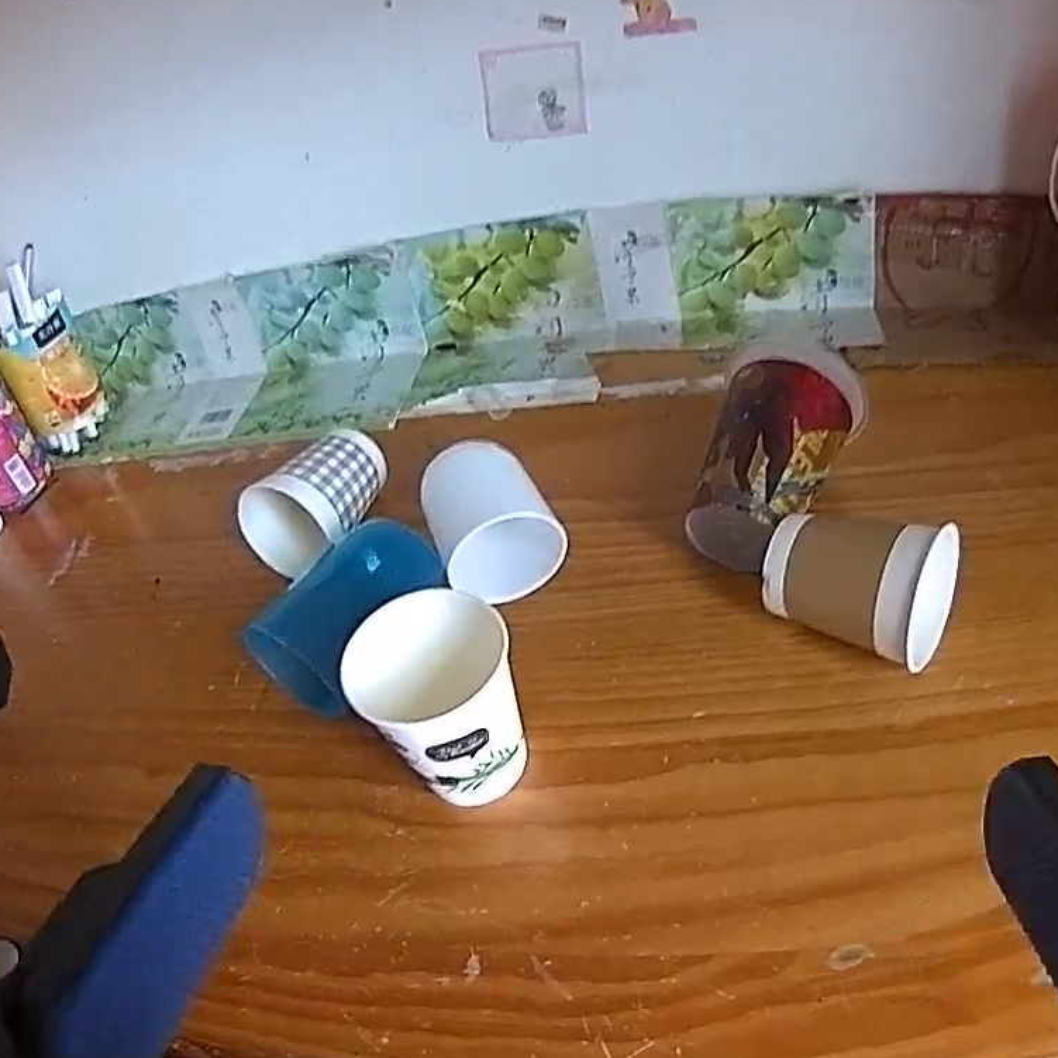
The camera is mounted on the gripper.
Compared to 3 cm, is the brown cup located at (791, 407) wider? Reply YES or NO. YES
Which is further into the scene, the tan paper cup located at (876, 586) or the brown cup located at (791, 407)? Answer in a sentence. Of the two, the tan paper cup located at (876, 586) and the brown cup located at (791, 407), the farther is the brown cup.
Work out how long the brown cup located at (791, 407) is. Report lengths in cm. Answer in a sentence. Lengthwise, the brown cup located at (791, 407) comes in at around 13.4 cm.
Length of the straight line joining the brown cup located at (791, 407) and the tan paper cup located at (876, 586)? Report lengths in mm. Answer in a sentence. Going straight from the brown cup located at (791, 407) to the tan paper cup located at (876, 586) covers 125 mm.
